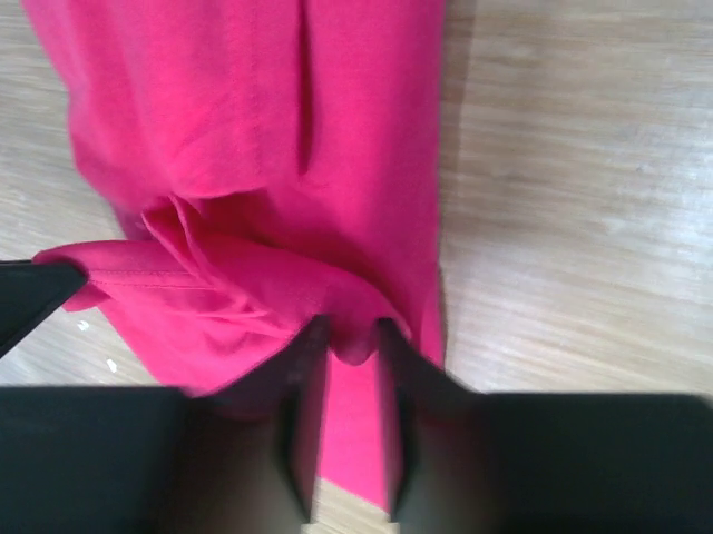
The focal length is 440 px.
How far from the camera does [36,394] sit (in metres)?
0.04

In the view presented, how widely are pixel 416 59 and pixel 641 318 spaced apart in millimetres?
111

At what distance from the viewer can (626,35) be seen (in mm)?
107

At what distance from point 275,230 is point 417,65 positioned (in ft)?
0.25

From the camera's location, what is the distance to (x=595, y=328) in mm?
154

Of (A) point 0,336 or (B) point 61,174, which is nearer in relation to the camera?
(A) point 0,336

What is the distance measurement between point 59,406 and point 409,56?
0.11 m

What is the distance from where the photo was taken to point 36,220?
0.29 m

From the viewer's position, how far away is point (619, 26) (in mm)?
106

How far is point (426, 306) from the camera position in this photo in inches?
6.62

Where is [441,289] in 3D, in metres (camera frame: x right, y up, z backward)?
(0.033, -0.009, -0.174)

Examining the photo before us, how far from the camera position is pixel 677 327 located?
0.461 feet

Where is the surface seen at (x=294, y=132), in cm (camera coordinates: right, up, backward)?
(-1.9, 4.1, -13.4)

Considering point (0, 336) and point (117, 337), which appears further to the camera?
point (117, 337)

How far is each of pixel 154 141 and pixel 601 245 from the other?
149 mm

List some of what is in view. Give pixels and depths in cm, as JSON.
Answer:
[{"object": "pink shirt", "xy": [256, 134], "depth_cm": 13.5}]

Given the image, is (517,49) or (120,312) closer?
(517,49)

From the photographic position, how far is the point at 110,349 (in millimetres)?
354
